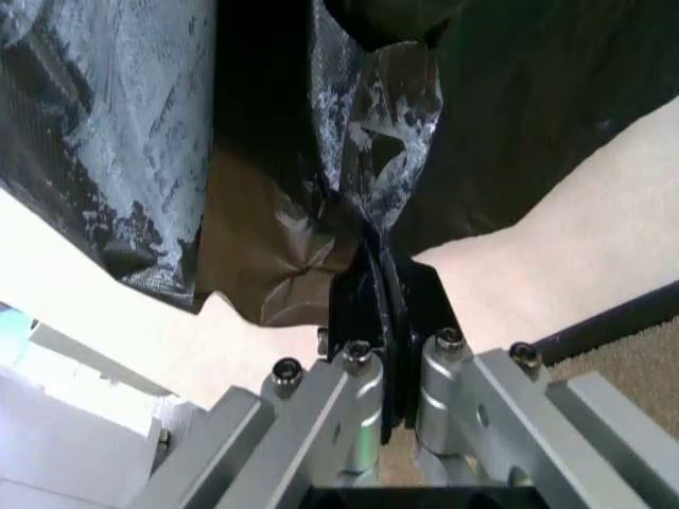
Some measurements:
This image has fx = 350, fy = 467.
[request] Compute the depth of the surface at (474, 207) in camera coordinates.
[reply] The depth is 10.8 inches.
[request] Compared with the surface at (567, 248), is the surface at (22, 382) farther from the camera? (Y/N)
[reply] Y
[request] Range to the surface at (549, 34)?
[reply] Roughly 7.6 inches from the viewpoint.
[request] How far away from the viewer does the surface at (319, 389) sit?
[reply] Around 3.0 inches.
